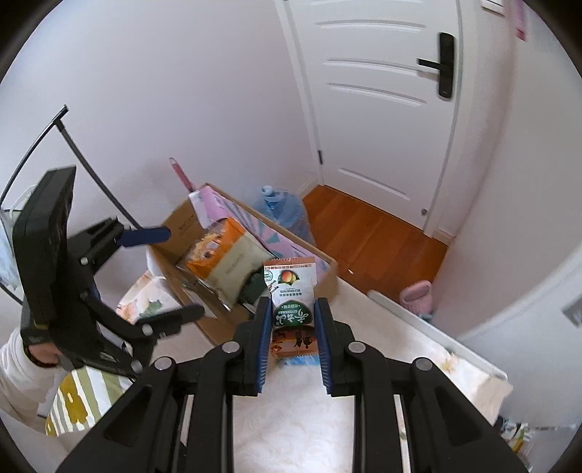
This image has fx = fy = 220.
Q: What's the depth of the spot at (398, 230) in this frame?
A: About 120.8 centimetres from the camera.
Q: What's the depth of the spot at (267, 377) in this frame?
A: About 27.9 centimetres from the camera.
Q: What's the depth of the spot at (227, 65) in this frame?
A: About 66.7 centimetres from the camera.
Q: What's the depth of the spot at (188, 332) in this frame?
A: About 34.3 centimetres from the camera.
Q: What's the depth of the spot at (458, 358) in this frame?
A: About 22.1 centimetres from the camera.
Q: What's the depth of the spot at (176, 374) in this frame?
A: About 6.0 centimetres from the camera.
